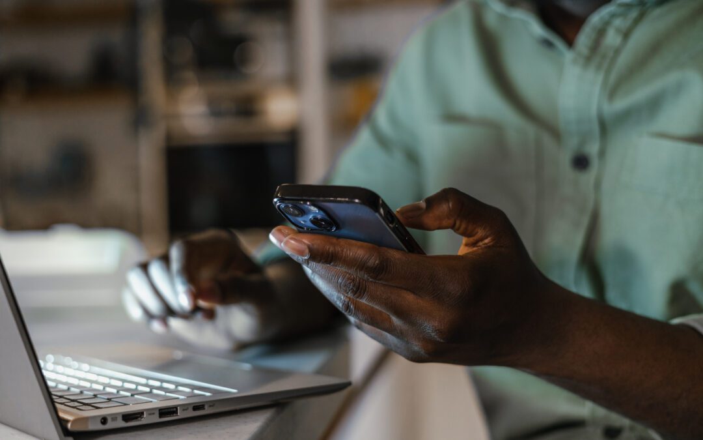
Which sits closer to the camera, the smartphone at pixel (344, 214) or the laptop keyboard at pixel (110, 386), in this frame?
smartphone

